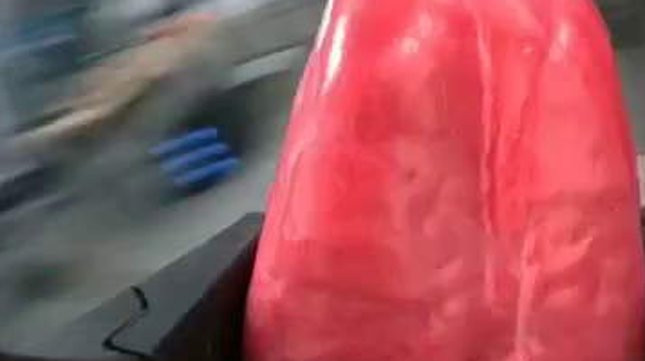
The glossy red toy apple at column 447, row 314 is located 3.7 cm from the end effector's fingertips.
